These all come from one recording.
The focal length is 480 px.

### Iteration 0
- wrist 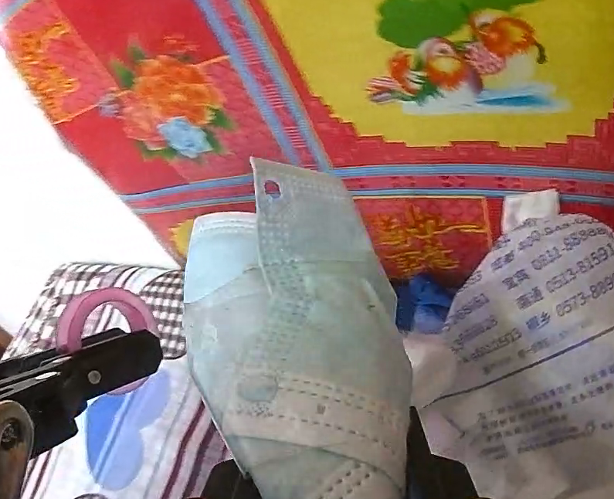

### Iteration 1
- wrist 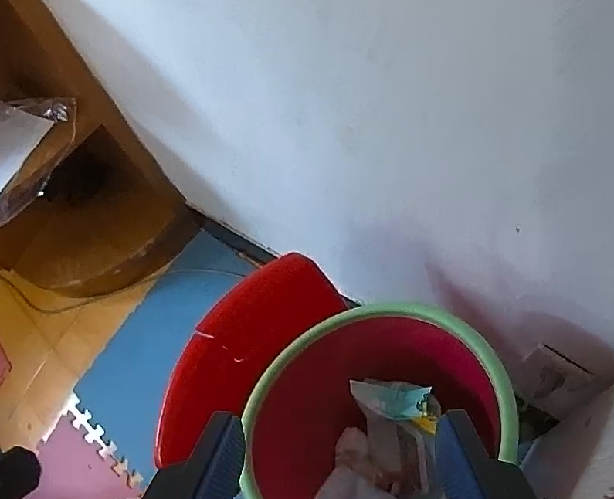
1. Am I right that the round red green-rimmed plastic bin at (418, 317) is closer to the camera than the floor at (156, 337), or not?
Yes.
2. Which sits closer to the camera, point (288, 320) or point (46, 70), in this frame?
Point (288, 320).
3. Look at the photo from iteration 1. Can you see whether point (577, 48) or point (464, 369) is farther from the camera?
Point (464, 369).
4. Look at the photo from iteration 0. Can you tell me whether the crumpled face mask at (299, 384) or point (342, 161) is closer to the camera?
The crumpled face mask at (299, 384).
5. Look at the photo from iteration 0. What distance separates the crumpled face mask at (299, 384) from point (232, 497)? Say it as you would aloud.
One inch.
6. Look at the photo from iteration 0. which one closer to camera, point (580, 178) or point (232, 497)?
Point (232, 497).
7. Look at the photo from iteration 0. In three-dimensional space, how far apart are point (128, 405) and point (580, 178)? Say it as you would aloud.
Eleven inches.
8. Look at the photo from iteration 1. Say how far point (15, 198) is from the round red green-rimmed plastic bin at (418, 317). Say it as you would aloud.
Twenty-nine inches.
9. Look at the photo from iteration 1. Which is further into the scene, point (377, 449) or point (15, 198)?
Point (15, 198).
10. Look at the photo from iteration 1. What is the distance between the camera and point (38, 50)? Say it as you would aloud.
Twenty-six inches.
